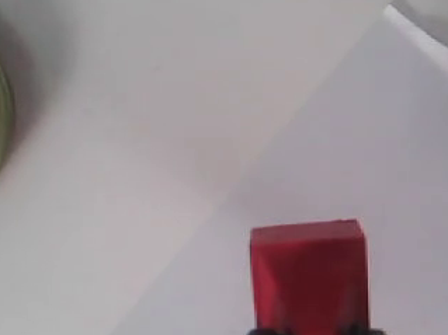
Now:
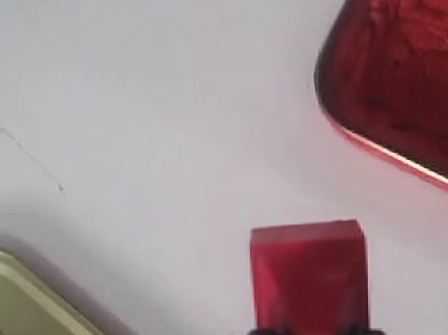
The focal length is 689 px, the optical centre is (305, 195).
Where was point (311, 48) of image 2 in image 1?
out of view
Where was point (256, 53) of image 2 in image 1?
out of view
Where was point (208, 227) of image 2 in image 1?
out of view
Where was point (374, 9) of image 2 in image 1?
out of view
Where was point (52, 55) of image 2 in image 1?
out of view
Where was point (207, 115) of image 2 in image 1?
out of view
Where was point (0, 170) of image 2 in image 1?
out of view
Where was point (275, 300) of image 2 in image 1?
moved
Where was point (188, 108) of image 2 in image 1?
out of view
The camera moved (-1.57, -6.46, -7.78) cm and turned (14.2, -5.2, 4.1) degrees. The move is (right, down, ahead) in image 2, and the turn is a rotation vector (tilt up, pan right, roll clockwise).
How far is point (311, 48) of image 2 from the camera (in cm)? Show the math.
In image 1: out of view, so can't triangulate
Estimated depth ≈ 29.1 cm
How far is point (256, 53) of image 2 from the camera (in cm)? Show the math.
In image 1: out of view, so can't triangulate
Estimated depth ≈ 29.3 cm
